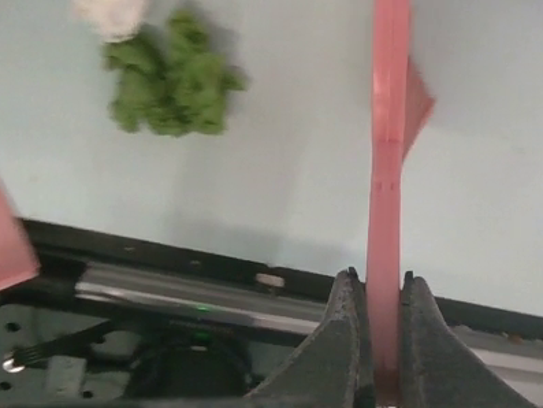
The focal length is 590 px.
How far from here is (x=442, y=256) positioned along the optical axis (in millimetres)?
328

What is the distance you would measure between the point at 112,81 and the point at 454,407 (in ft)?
0.792

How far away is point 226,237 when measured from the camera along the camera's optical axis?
318 millimetres

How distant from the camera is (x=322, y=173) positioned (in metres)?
0.302

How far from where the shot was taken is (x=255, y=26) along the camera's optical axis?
10.55 inches

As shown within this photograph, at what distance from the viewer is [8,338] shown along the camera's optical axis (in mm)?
335

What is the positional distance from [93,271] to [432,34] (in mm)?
209

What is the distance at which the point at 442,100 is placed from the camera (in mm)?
285

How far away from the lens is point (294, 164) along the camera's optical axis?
0.983 feet

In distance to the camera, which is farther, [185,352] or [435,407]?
[185,352]

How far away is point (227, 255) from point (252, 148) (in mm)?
62

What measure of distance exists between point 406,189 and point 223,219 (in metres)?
0.096

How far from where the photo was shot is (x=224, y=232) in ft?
1.038

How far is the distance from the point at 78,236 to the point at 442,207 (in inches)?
7.39

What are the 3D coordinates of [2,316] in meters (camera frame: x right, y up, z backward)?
(-0.133, -0.057, -0.329)

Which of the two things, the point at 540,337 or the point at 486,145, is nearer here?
the point at 486,145

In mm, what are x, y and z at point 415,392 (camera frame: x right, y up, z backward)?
(19, -25, -75)

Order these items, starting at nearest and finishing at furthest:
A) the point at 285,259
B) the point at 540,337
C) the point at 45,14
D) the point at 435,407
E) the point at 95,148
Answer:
the point at 435,407 < the point at 45,14 < the point at 95,148 < the point at 285,259 < the point at 540,337

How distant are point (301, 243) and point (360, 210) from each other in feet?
0.119

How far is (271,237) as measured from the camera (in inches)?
12.54

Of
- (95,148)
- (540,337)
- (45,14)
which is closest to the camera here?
(45,14)

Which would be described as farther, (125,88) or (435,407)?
(125,88)

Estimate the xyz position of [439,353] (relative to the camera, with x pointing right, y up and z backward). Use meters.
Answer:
(0.026, -0.024, -0.090)
